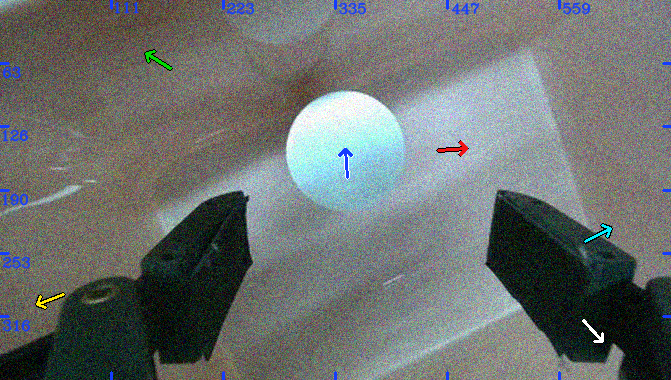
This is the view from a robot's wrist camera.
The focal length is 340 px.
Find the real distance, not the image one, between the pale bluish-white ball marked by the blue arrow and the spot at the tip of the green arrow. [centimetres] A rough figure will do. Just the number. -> 11
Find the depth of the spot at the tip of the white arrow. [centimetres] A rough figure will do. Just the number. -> 7
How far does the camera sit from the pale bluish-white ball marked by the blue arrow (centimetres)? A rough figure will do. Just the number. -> 11
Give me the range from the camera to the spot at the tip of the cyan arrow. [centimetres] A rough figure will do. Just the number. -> 18
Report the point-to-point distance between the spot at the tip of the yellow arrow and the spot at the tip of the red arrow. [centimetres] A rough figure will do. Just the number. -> 22
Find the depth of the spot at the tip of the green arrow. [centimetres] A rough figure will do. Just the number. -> 15
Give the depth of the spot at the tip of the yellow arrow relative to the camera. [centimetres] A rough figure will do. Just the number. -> 16
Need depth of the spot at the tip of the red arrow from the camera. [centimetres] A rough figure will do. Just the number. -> 18
